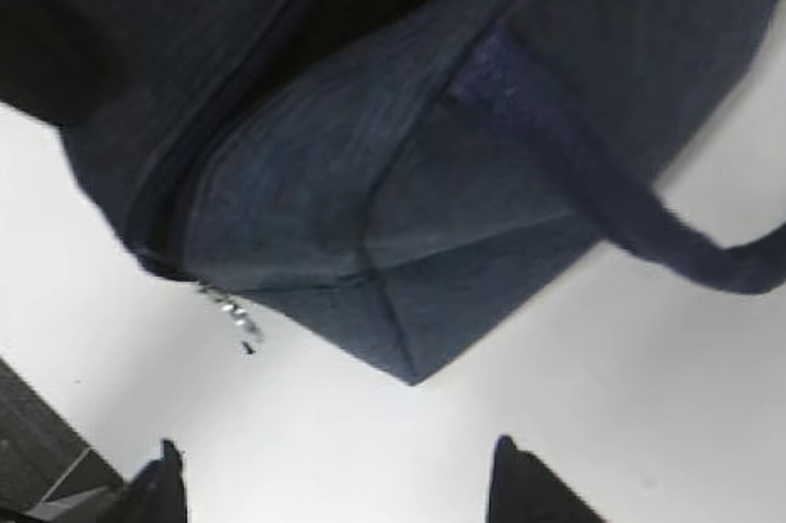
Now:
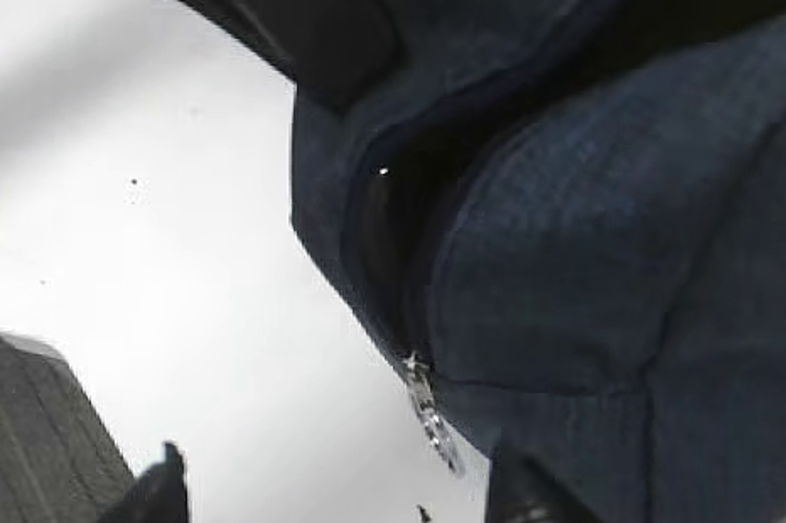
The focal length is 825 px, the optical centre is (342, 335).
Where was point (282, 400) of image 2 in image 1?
[110, 262]
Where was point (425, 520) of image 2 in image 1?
[248, 351]
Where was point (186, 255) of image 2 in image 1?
out of view
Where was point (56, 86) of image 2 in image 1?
out of view
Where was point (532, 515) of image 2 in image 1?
on the gripper
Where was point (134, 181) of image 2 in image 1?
out of view
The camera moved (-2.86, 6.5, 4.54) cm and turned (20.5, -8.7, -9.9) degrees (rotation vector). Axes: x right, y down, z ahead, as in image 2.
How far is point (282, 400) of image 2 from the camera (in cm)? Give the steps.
Match in image 1: (110, 262)
Lens distortion: small
With the camera's turn undone = (110, 262) rotated by (-20.5, 8.7, 9.9) degrees = (227, 531)
Disparity in y = 531 - 400 = 131 px
Pixels from centre = 531 - 335 = 196 px
Depth = (focal length * move down - pixels from centre * move ahead) / disparity = (825 * 6.5 - 196 * 4.54) / 131 = (5362.5 - 889.84) / 131 = 4472.66 / 131 = 34.1 cm
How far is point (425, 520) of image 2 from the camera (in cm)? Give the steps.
Match in image 1: (248, 351)
Lens distortion: small
With the camera's turn undone = (248, 351) rotated by (-20.5, 8.7, 9.9) degrees = (344, 653)
Disparity in y = 653 - 520 = 133 px
Pixels from centre = 653 - 335 = 318 px
Depth = (focal length * move down - pixels from centre * move ahead) / disparity = (825 * 6.5 - 318 * 4.54) / 133 = (5362.5 - 1443.72) / 133 = 3918.78 / 133 = 29.5 cm
